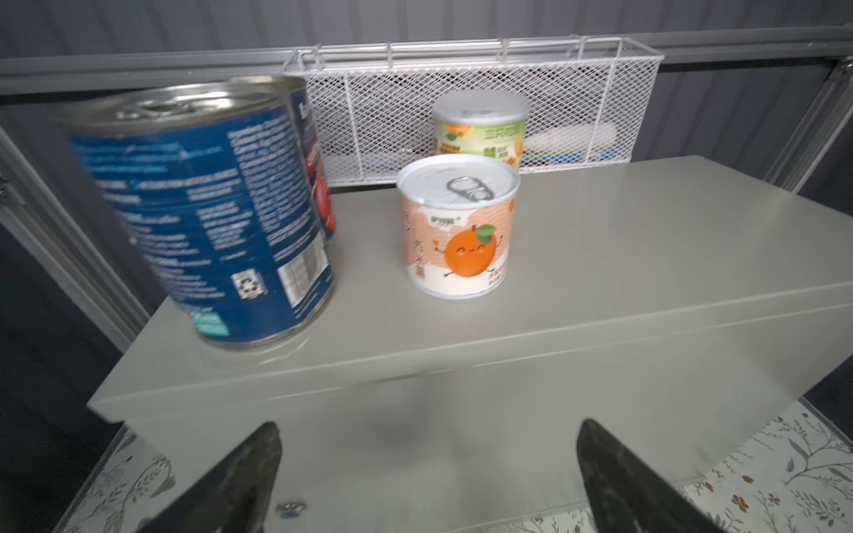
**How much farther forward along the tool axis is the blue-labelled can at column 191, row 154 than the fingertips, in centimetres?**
approx. 5.5 cm

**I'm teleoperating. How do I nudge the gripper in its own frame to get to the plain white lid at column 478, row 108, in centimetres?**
right by 4.0 cm, up by 8.6 cm, forward by 18.1 cm

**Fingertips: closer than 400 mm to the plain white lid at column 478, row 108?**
yes

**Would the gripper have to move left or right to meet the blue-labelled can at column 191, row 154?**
left

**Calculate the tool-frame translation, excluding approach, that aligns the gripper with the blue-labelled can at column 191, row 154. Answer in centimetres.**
left by 8.5 cm, up by 7.3 cm

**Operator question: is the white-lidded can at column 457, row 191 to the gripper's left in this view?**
no

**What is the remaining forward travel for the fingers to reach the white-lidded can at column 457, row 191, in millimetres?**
approx. 111 mm

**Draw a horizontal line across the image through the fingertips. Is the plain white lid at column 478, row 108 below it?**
no

